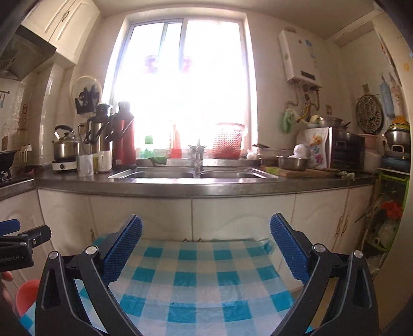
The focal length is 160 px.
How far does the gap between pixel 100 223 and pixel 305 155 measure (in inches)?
37.39

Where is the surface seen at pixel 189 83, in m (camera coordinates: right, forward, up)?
(-0.143, 1.093, 0.675)

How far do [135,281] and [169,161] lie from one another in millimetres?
792

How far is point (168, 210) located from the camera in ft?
1.701

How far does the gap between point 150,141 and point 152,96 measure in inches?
15.29

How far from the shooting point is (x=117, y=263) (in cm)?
7.1

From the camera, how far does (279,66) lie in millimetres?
987

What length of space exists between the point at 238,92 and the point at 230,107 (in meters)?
0.147

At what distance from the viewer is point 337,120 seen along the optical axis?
2.240ft

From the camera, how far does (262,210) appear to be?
551 millimetres

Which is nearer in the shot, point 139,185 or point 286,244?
point 286,244

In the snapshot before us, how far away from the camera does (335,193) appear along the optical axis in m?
0.580

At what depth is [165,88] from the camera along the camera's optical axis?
1.084 meters

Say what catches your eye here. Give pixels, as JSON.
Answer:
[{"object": "cluttered shelf", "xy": [393, 181]}]

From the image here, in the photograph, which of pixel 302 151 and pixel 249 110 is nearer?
pixel 302 151

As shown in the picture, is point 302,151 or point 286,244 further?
point 302,151

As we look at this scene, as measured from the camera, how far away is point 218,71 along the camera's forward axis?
3.599 ft

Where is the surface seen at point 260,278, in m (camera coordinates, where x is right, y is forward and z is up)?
(0.136, 0.327, -0.279)
